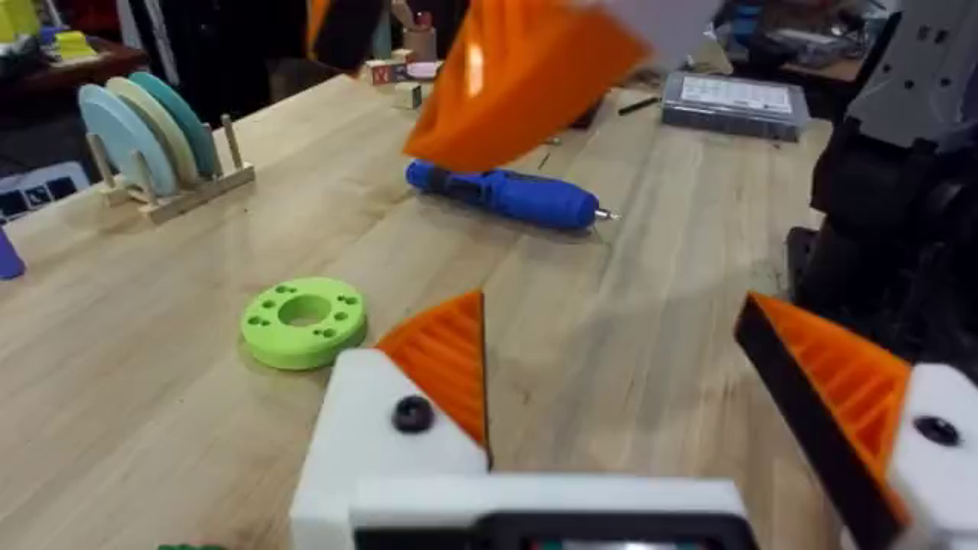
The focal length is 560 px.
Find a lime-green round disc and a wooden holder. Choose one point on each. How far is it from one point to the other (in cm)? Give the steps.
Lime-green round disc: pixel (303, 320), depth ≈ 43.0 cm
Wooden holder: pixel (161, 208), depth ≈ 54.1 cm
Gap across the image ≈ 20.1 cm
Depth gap = 54.1 − 43.0 = 11.1 cm
Total distance = √(gap across the image² + depth gap²) = √(20.1² + 11.1²) = 23.0 cm
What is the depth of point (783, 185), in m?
0.658
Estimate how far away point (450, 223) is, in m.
0.561
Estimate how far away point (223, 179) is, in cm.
58.9
